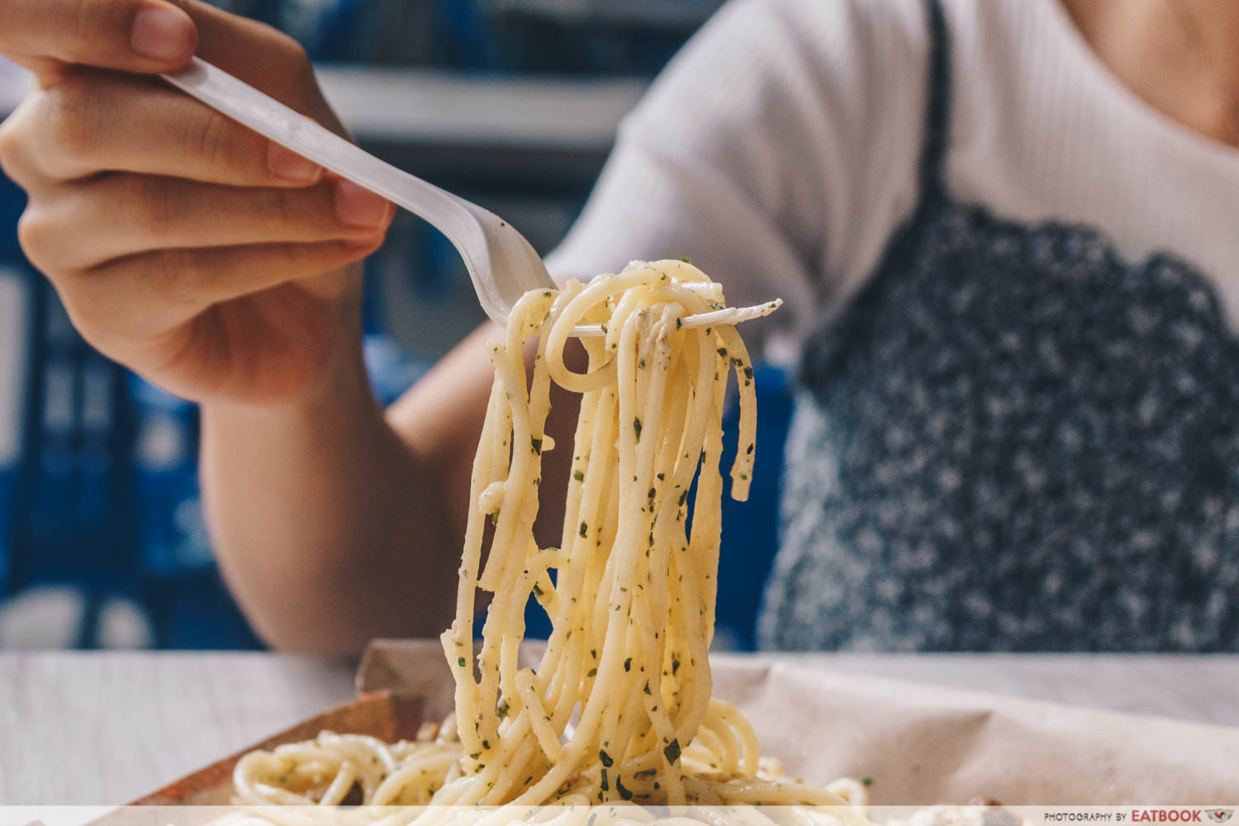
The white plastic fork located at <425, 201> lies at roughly 13.4 in from the camera.
